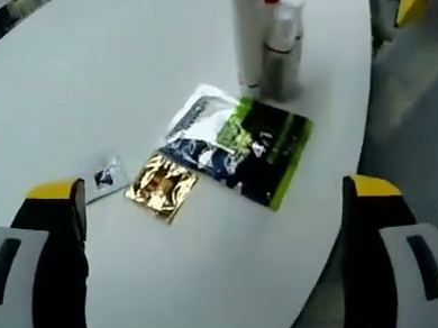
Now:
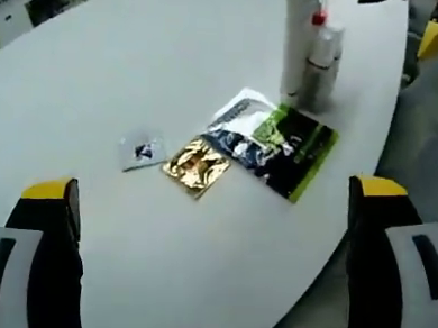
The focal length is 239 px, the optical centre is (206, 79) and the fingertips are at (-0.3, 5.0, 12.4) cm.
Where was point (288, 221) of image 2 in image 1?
[272, 232]
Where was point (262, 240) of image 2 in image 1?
[248, 258]
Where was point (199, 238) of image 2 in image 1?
[180, 266]
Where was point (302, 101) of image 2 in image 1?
[266, 91]
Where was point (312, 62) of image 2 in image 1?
[271, 47]
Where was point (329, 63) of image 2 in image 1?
[291, 45]
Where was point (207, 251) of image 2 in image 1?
[192, 278]
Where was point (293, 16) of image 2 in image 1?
out of view
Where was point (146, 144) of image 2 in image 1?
[105, 169]
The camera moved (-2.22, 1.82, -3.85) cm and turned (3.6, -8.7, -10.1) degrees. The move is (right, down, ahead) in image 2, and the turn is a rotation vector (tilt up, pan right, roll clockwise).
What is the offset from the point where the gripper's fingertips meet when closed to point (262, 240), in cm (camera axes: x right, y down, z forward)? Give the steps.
In image 1: (248, 258)
Lens distortion: too large to triangulate
Depth by eye ≈ 19.0 cm
Right of the camera ≈ 5.5 cm
Down from the camera ≈ 15.8 cm
Offset = (right, down, depth) - fingertips = (5.5, 15.8, 19.0) - (-0.3, 5.0, 12.4) = (5.8, 10.8, 6.6) cm
Between the fingers? no
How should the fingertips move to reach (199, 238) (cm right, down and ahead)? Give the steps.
In image 1: (180, 266)
Lens distortion: too large to triangulate
Depth by eye ≈ 20.0 cm
Right of the camera ≈ -0.7 cm
Down from the camera ≈ 15.9 cm
Offset = (right, down, depth) - fingertips = (-0.7, 15.9, 20.0) - (-0.3, 5.0, 12.4) = (-0.4, 10.9, 7.6) cm
Between the fingers? no
